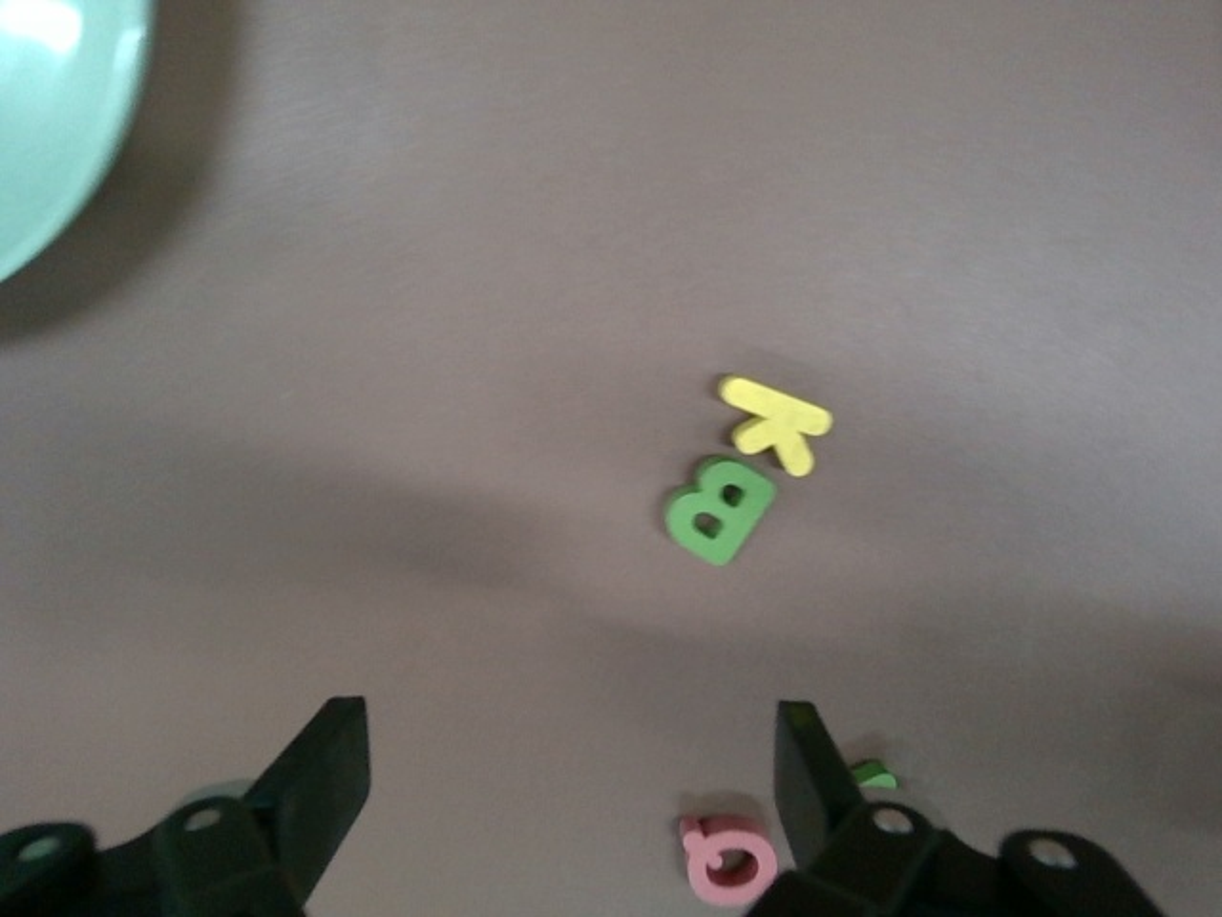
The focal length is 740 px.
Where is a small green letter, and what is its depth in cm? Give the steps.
Pixel: (715, 514)
Opposite edges: (687, 547), (746, 464)
Apparent size = sqrt((746 - 687)**2 + (547 - 464)**2) = 102 px
True size ~ 3.1 cm
Depth = focal length * true size / apparent size = 740 * 3.1 / 102 = 22.5 cm
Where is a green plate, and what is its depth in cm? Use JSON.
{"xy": [73, 56], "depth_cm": 18.5}
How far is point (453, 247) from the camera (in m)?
0.21
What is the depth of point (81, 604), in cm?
23.3
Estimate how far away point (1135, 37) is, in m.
0.20
